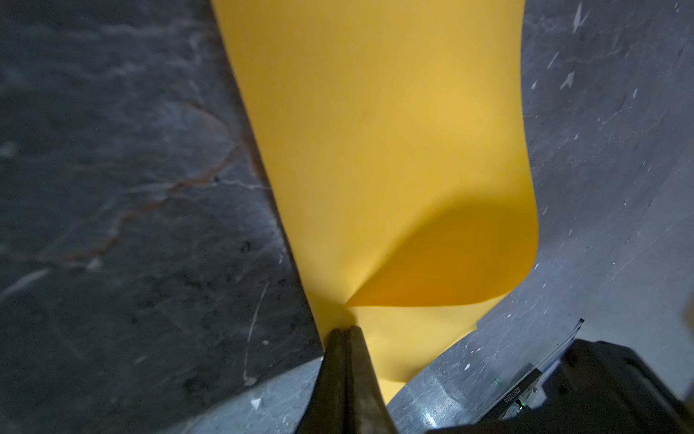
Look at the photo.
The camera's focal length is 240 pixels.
The lateral correction needed for the yellow paper near (381, 88) is to the right.
Along the gripper's pointing direction, the yellow paper near (381, 88) lies ahead of the fingertips by 0.9 cm.
